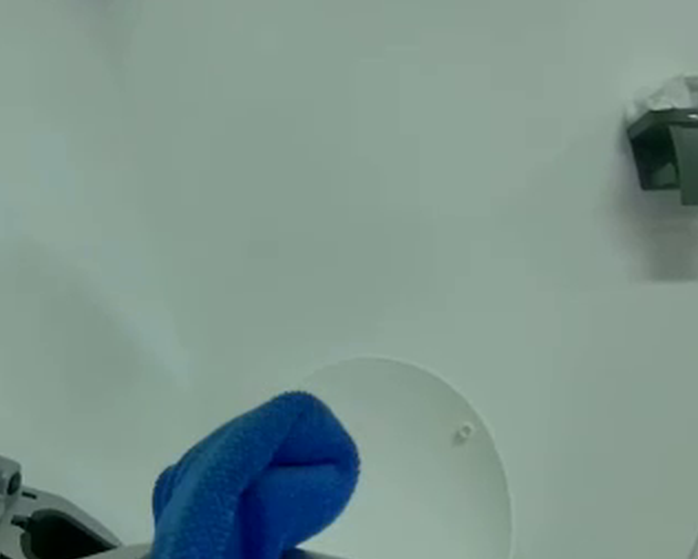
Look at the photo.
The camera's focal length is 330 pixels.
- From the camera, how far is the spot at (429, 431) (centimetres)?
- About 39.0 cm.
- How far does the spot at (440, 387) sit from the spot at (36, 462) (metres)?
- About 0.719 m.
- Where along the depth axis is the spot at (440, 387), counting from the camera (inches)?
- About 15.4 in.
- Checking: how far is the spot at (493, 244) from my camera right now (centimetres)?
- About 62.7 cm.
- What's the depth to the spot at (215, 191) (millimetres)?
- About 787 mm.
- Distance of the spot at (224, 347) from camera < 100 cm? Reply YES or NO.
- YES.
